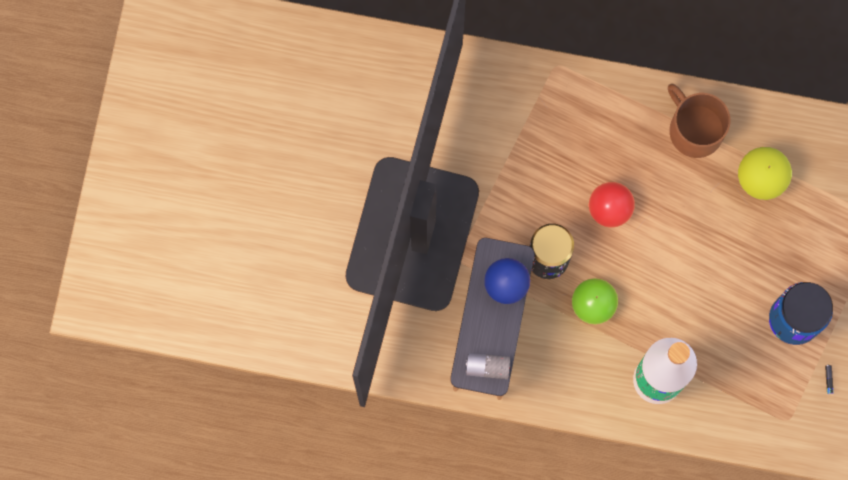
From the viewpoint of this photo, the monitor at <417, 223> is 3.25 m away.
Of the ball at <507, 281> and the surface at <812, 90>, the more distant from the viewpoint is the surface at <812, 90>.
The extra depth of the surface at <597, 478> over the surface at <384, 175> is 0.70 m.
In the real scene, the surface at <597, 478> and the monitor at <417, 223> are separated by 1.11 m, point to point.
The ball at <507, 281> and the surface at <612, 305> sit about 0.27 m from each other.
